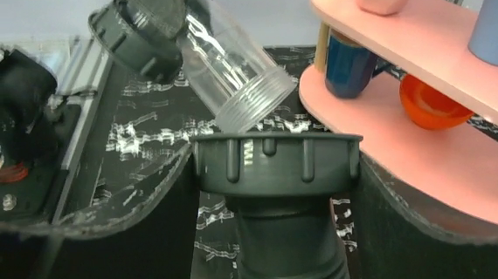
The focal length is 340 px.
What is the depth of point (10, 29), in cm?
66.2
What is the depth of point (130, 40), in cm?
21.0
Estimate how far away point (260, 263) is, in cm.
11.7
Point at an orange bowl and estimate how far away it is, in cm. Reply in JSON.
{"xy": [430, 109], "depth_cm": 51.8}
